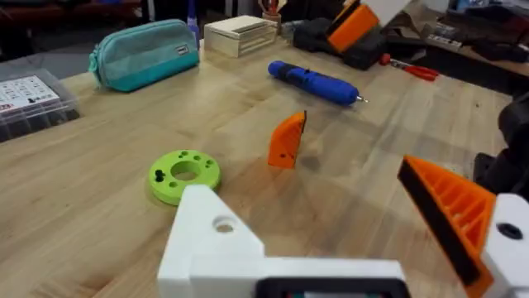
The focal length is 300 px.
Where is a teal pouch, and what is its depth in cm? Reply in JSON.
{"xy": [145, 51], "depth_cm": 57.8}
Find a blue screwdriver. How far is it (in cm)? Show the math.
Location: (314, 83)
Opposite edges: (310, 93), (317, 72)
Size in the image = √((317 - 310)² + (93 - 72)²) = 22 px
True size ≈ 4.7 cm
Depth = focal length × true size / size in the image = 300 × 4.7 / 22 = 64.1 cm
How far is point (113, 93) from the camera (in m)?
0.550
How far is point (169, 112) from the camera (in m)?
0.525
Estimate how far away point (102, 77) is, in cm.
52.7
